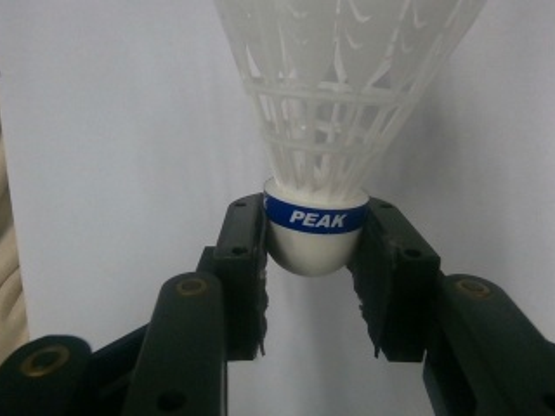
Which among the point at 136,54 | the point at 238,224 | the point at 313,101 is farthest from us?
the point at 136,54

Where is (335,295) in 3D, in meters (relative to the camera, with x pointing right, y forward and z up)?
(0.024, 0.154, -0.036)

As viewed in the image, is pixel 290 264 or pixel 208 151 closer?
pixel 290 264

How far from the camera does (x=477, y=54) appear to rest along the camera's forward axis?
0.152 metres

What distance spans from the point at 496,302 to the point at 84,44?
16.6 cm

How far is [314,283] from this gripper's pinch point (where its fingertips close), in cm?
4.9

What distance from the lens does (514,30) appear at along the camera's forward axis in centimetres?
15.2

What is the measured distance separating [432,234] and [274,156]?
0.108 meters

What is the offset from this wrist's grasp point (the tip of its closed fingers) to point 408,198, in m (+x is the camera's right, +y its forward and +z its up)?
(0.046, 0.041, 0.010)

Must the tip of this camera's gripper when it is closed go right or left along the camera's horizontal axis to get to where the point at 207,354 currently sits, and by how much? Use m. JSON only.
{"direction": "left", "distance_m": 0.017}

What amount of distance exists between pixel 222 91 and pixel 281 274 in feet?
0.256

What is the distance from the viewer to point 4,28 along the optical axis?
0.150 metres

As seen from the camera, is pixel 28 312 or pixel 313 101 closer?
pixel 313 101

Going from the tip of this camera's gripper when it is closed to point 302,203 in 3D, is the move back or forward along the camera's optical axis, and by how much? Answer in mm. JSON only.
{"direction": "back", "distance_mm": 42}

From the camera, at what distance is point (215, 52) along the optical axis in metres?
0.151

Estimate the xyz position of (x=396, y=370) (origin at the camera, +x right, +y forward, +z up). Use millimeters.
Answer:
(49, 156, -67)

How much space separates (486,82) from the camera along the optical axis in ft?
0.501

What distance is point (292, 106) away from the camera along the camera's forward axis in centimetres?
6.1

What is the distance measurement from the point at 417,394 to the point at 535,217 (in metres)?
0.087

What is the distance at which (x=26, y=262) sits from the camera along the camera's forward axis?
152 millimetres

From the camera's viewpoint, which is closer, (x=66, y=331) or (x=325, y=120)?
(x=325, y=120)

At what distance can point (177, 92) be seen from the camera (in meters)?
0.151

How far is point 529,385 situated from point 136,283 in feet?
0.457

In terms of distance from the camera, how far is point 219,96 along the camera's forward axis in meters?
0.151

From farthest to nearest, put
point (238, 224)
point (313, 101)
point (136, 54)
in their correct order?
point (136, 54) > point (238, 224) > point (313, 101)

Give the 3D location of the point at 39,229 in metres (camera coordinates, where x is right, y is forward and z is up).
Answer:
(-0.098, 0.152, -0.009)
